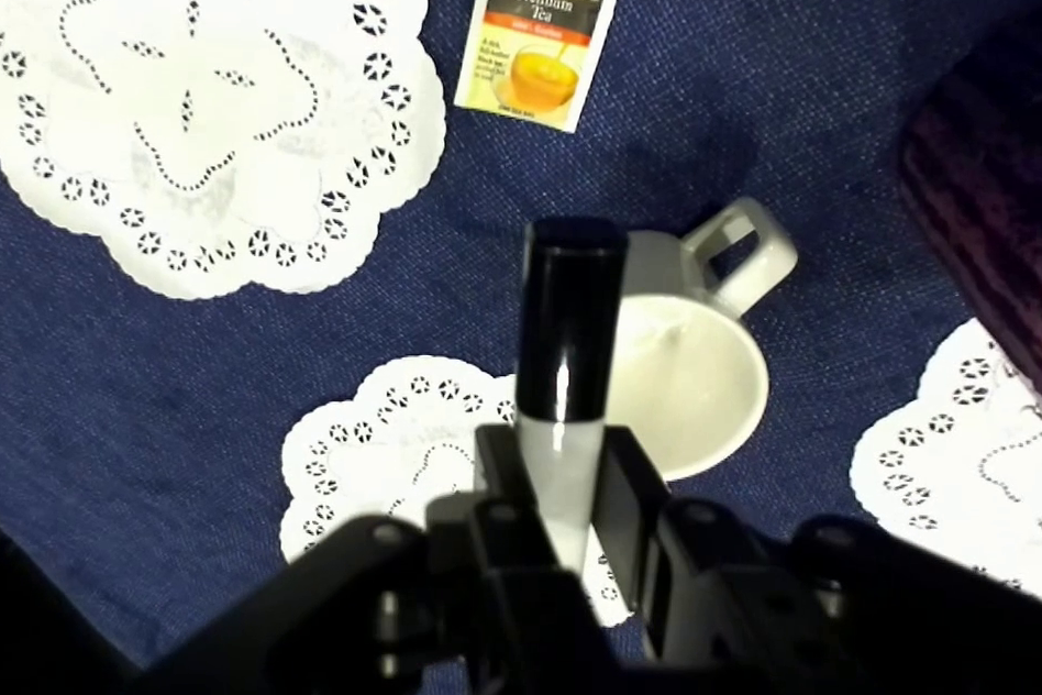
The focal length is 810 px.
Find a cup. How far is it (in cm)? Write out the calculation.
Position in the image: (745, 371)
Edges: (673, 480), (720, 211)
Span in pixels = √((720 - 673)² + (480 - 211)²) = 273 px
Actual span ≈ 12.0 cm
Distance from the camera = focal length × actual span / span in pixels = 810 × 12.0 / 273 = 35.6 cm
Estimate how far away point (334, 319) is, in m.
0.452
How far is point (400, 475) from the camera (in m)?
0.509
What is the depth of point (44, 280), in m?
0.469
